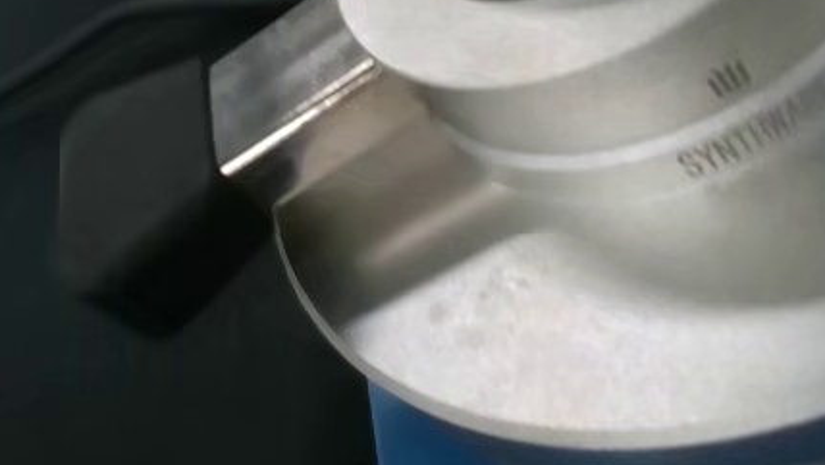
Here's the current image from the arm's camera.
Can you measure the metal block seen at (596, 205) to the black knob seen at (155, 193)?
0.065 m.
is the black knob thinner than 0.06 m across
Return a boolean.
True
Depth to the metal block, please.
0.155 m.
